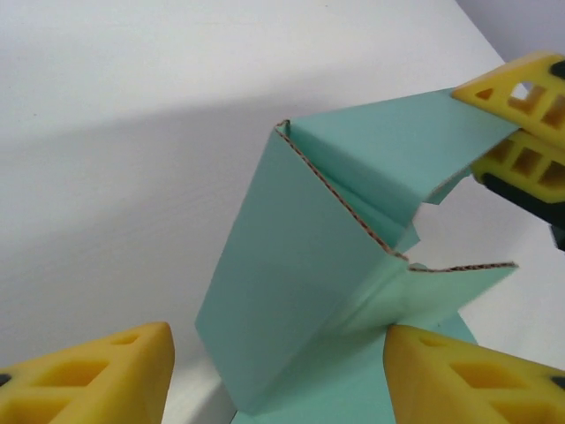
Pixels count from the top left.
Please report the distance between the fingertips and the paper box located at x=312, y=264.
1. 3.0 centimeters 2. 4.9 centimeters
1.
